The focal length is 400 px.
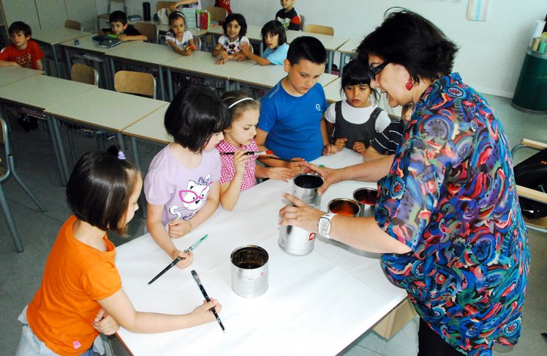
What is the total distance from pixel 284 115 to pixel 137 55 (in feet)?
8.90

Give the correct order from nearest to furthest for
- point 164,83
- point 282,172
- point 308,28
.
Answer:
point 282,172
point 164,83
point 308,28

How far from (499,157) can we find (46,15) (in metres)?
7.70

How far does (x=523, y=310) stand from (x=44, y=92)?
3.67m

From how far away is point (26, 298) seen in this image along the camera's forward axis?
2.27m

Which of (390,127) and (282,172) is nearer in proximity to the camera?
(282,172)

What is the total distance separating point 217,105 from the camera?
1388 mm

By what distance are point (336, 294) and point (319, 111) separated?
1.19 m

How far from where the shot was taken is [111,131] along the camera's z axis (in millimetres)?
2715

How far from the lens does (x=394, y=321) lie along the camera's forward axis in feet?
5.73

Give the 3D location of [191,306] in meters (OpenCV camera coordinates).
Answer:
(-0.23, 0.37, 1.15)

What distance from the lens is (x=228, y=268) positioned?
1285mm

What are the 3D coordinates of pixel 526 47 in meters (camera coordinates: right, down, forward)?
(3.10, -1.59, 4.95)

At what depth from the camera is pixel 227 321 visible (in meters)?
1.11

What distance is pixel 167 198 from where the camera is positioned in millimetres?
1413

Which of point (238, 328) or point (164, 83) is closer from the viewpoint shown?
point (238, 328)

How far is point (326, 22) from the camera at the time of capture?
6191mm

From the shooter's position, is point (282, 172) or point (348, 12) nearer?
point (282, 172)

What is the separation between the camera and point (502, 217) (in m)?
0.98

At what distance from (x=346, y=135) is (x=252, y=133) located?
2.50 feet

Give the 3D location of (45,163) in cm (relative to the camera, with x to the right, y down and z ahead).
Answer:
(-203, -13, 359)

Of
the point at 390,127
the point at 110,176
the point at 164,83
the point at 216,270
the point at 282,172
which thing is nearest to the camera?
the point at 110,176

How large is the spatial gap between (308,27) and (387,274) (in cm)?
473
